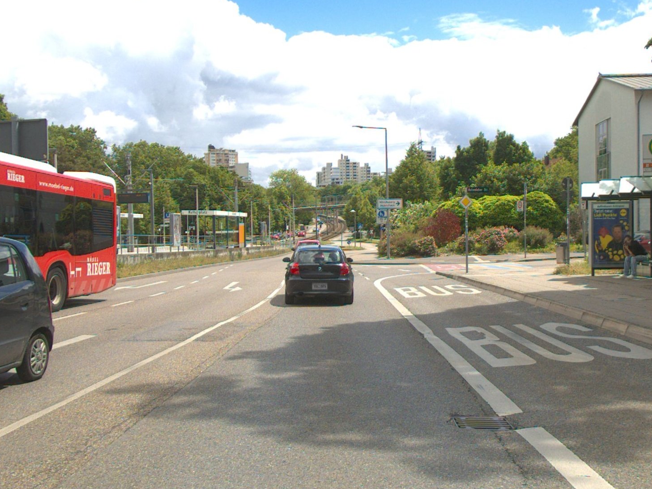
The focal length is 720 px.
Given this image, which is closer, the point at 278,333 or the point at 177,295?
the point at 278,333

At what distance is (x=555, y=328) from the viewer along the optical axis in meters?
11.9

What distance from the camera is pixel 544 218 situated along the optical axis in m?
54.9

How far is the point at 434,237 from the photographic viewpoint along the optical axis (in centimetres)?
4560

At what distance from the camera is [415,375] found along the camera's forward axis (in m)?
8.39

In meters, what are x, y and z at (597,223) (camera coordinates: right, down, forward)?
(8.70, -0.63, 22.75)

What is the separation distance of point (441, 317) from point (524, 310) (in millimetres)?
1782

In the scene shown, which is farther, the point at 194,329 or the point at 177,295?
the point at 177,295

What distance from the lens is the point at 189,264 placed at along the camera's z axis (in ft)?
121

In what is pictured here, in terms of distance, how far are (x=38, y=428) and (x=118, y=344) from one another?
4832 mm

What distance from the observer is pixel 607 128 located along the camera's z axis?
191 feet

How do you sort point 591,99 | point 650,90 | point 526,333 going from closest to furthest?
point 526,333 → point 650,90 → point 591,99

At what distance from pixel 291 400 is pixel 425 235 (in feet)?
128

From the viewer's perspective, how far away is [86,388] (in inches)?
310

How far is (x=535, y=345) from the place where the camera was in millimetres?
10271

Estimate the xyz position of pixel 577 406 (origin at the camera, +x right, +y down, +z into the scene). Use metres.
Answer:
(2.34, 1.44, 6.63)

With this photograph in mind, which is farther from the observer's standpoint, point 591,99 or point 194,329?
point 591,99

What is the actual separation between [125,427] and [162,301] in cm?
1254

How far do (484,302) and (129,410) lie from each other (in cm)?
1146

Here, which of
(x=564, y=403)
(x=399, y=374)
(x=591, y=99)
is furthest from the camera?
(x=591, y=99)

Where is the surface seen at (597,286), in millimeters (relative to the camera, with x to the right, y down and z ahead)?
(6704, 992, 17532)

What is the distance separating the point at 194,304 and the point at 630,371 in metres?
11.5

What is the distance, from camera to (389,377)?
27.4 feet
